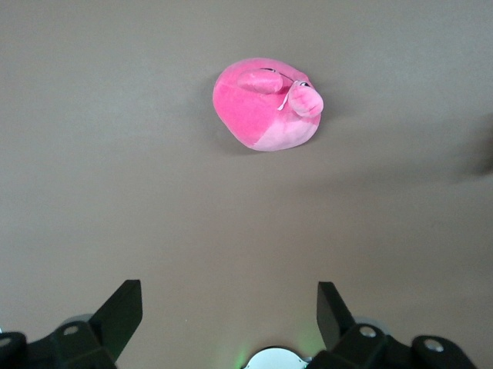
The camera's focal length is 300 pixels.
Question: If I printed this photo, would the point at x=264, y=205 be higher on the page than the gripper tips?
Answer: yes

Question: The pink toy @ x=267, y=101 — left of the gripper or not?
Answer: no

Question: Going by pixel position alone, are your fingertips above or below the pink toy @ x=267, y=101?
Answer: below

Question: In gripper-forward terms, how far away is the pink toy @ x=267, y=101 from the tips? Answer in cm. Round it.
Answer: 28 cm

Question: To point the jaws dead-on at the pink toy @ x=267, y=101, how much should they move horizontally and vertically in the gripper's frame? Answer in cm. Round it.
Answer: 4 cm to the right, 16 cm up

